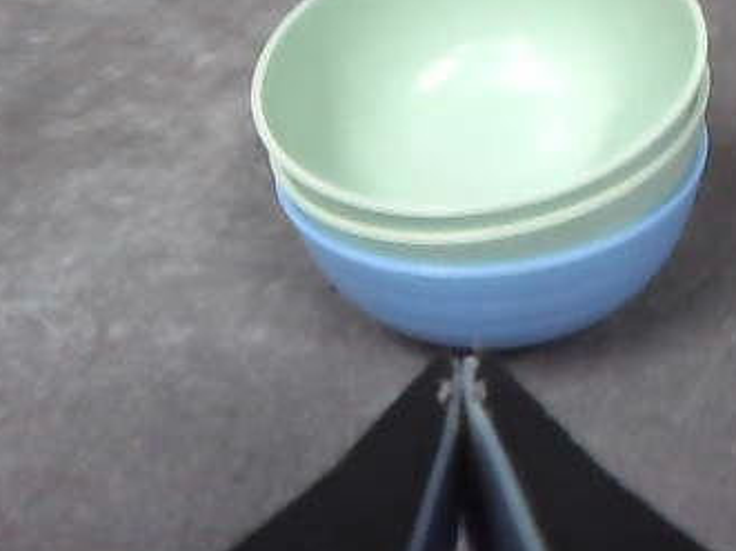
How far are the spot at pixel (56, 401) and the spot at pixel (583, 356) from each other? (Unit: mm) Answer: That's roughly 168 millimetres.
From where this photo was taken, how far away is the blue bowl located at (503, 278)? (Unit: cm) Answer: 26.7 centimetres.
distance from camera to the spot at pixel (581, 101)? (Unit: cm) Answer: It's roughly 33.4 centimetres from the lens.
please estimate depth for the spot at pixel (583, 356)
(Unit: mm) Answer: 311 millimetres from the camera.
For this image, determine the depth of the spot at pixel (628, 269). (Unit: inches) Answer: Maybe 11.0 inches.
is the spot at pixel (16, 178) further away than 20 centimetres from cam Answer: Yes
